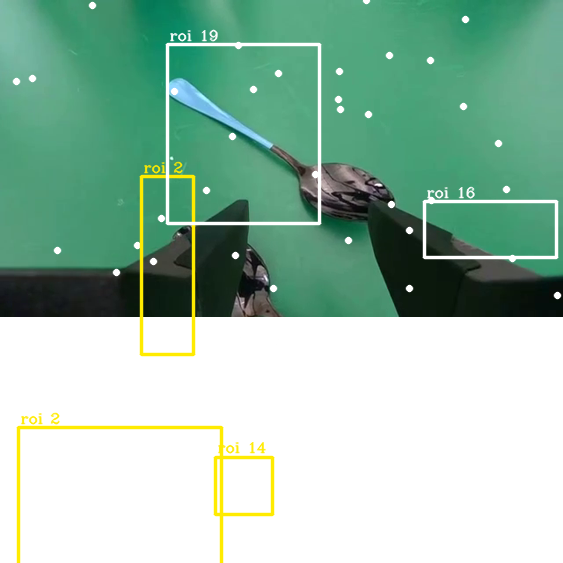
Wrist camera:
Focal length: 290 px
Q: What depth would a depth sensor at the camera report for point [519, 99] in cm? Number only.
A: 23.8
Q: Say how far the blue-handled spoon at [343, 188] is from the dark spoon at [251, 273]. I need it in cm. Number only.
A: 7.5
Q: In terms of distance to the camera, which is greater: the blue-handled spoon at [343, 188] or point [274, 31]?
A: point [274, 31]
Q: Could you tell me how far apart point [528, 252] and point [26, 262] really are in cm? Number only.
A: 31.6
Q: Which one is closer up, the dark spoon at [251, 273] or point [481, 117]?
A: dark spoon at [251, 273]
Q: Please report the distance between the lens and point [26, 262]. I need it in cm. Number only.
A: 17.6
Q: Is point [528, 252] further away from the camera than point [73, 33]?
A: No.
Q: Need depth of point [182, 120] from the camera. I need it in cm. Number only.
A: 22.8
